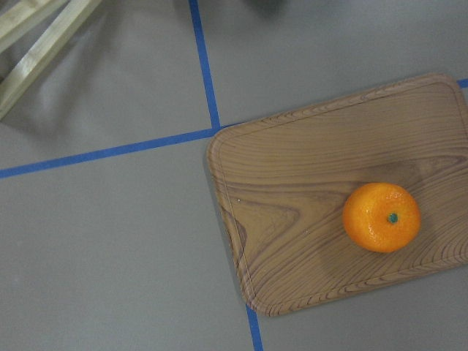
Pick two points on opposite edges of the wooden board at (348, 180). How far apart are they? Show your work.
Real span ~ 21.5 cm
Edges: (328, 102), (377, 287)
Span in the image = sqrt((377 - 328)**2 + (287 - 102)**2) = 191 px
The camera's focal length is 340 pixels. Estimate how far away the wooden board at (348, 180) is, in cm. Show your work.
Distance from the camera = focal length * real span / span in the image = 340 * 21.5 / 191 = 38.3 cm
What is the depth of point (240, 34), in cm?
40.8
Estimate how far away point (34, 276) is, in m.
0.400
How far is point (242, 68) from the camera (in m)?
0.406
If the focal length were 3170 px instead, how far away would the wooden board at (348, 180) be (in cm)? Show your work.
Distance from the camera = focal length * real span / span in the image = 3170 * 21.5 / 191 = 356.8 cm
